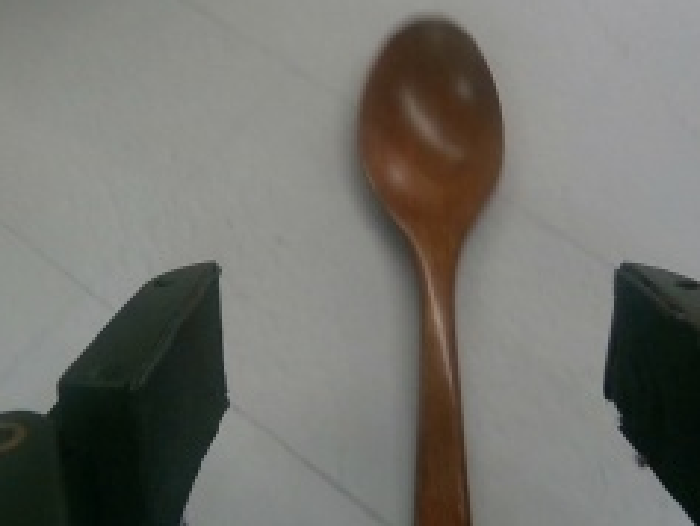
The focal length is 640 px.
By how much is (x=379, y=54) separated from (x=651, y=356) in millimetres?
136

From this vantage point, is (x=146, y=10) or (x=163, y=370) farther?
(x=146, y=10)

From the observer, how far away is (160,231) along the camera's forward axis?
0.181 meters

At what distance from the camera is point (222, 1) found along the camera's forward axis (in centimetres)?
21.0

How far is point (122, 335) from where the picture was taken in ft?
0.263

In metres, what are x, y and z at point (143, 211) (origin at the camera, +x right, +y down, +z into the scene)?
(-0.059, -0.015, 0.184)

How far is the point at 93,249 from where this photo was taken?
0.180 metres

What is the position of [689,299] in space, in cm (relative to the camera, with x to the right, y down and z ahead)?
(4.6, 0.5, 8.7)

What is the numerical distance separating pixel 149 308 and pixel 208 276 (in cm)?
1.2

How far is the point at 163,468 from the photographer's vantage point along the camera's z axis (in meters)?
0.076

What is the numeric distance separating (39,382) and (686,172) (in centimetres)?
19.3

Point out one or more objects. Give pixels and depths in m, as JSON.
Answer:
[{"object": "spoon", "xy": [435, 273], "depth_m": 0.171}]

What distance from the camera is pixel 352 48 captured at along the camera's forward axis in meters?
0.204

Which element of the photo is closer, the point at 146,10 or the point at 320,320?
the point at 320,320

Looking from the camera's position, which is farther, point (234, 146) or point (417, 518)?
point (234, 146)

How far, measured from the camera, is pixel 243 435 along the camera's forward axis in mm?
162

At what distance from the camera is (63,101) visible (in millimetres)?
196

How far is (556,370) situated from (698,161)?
81mm
